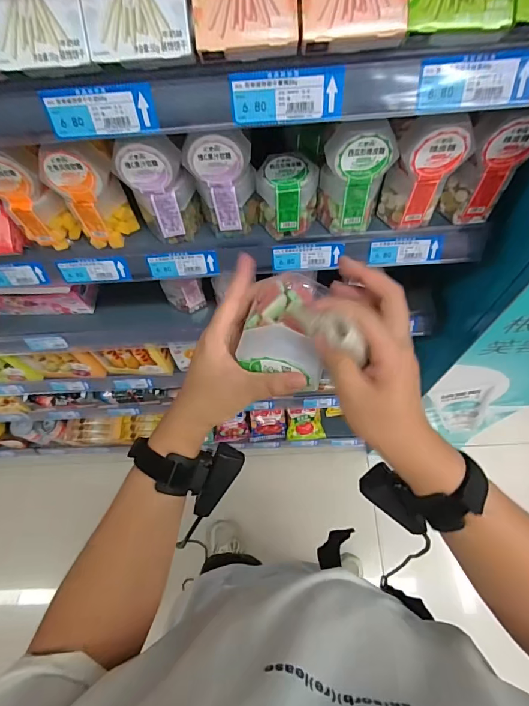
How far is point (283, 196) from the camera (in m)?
0.49
